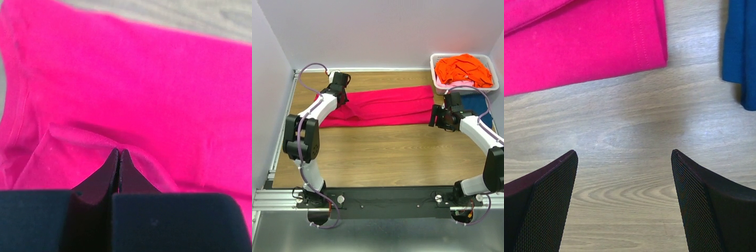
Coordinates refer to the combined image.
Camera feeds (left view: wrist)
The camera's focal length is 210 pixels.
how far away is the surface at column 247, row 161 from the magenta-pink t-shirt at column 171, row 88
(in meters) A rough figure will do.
0.12
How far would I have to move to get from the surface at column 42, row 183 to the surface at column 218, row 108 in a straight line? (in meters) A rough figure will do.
0.20
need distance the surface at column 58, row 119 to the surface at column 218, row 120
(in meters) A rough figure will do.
0.17
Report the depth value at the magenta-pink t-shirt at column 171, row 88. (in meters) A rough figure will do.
0.22
